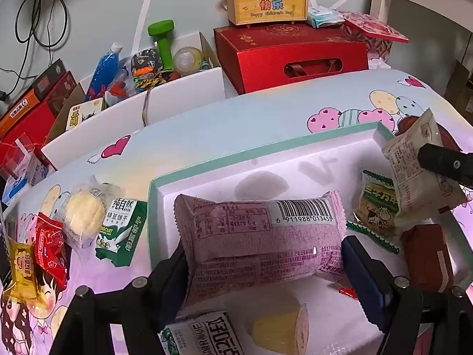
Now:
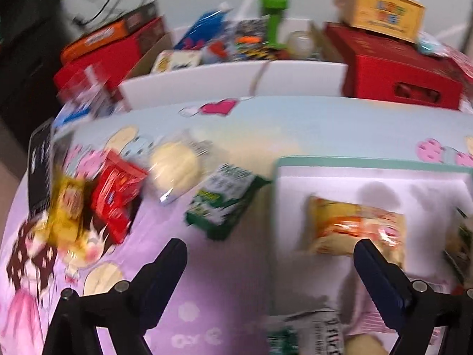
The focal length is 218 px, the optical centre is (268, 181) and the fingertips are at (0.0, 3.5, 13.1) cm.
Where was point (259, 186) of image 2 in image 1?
[145, 210]
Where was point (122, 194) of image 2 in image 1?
[51, 246]
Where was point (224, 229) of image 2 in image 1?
[124, 256]
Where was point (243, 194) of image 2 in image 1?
[129, 221]
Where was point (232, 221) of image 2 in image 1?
[128, 247]
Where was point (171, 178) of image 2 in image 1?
[81, 223]
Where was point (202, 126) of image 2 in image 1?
[103, 170]
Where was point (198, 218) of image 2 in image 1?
[104, 252]
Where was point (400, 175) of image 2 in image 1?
[283, 157]
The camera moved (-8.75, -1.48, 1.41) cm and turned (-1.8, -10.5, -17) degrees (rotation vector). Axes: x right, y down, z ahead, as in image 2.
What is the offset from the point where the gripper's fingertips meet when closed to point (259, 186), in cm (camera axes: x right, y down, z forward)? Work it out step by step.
In image 1: (145, 210)
Lens distortion: too large to triangulate
Estimated depth ≈ 21.2 cm
Right of the camera = (x − centre x) × depth ÷ focal length = (259 − 268) × 21.2 ÷ 218 = -0.9 cm
Down from the camera = (y − centre y) × depth ÷ focal length = (186 − 181) × 21.2 ÷ 218 = 0.5 cm
Offset = (right, down, depth) − fingertips = (-0.9, 0.5, 21.2) − (0.0, 3.5, 13.1) = (-0.9, -3.0, 8.1) cm
Between the fingers? no
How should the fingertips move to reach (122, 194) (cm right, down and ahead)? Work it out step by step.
In image 1: (51, 246)
Lens distortion: too large to triangulate
Estimated depth ≈ 17.4 cm
Right of the camera ≈ -14.0 cm
Down from the camera ≈ 1.2 cm
Offset = (right, down, depth) − fingertips = (-14.0, 1.2, 17.4) − (0.0, 3.5, 13.1) = (-14.0, -2.3, 4.3) cm
Between the fingers? no
